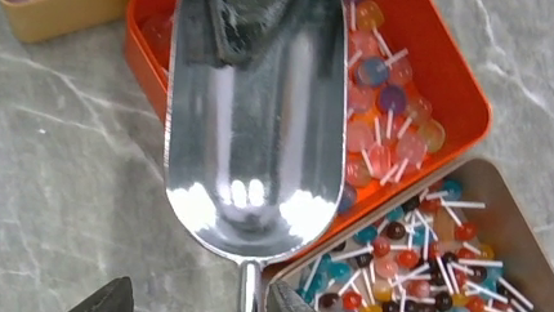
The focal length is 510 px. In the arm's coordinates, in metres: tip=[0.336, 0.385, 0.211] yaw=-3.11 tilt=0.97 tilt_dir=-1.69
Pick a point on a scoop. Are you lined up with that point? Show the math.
Scoop: pixel (254, 138)
Spot straight below the gripper: (147, 279)
Offset right in the picture ≈ 0.025 m
Offset up in the picture ≈ 0.053 m
Picture right, in the arm's axes = (cos(yaw), sin(yaw)) = (cos(-3.11), sin(-3.11)) = (-1.000, -0.032)
Picture up, in the arm's axes = (-sin(yaw), cos(yaw)) = (0.032, -1.000)
Move = offset right × picture right + offset up × picture up = 0.025 × (-1.000, -0.032) + 0.053 × (0.032, -1.000) = (-0.023, -0.054) m
Goal = tip + move = (0.336, 0.385) + (-0.023, -0.054) = (0.313, 0.331) m
Length of the move = √((-0.023)² + (-0.054)²) = 0.059 m
Lined up (within 0.02 m)? 0.059 ≥ 0.02, so no
